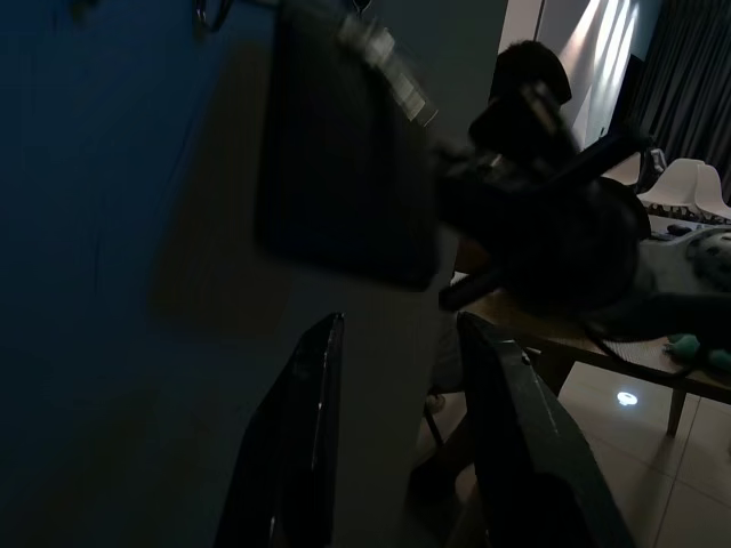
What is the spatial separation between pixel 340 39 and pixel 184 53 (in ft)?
0.22

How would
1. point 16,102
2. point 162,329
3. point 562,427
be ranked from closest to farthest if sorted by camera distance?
1. point 562,427
2. point 16,102
3. point 162,329

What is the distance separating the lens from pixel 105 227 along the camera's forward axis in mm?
190

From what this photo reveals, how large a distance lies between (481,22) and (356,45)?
201 millimetres

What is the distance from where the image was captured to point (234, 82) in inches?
8.39

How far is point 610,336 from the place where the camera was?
280mm

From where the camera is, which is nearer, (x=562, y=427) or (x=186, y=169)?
(x=562, y=427)

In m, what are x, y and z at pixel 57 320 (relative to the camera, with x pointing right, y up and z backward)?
(-0.131, -0.018, -0.187)

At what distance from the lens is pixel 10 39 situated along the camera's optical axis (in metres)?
0.15

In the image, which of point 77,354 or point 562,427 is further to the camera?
point 77,354

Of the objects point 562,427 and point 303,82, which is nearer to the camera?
point 562,427

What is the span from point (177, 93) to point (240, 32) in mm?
41

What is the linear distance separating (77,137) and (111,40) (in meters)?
0.04

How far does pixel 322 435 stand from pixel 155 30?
180mm

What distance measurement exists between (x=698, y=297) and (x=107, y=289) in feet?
0.98

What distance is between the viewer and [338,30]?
0.18 meters

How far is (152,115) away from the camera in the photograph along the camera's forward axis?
0.19 m

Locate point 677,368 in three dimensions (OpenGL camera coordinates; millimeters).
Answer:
(362, -110, -554)

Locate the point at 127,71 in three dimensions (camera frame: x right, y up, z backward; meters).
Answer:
(-0.097, 0.080, -0.178)

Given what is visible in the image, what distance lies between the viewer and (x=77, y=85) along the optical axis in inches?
6.56

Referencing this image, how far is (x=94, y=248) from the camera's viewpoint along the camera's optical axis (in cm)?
18.9

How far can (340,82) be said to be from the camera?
0.18 meters

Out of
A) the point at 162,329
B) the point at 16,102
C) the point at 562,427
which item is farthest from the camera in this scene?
the point at 162,329
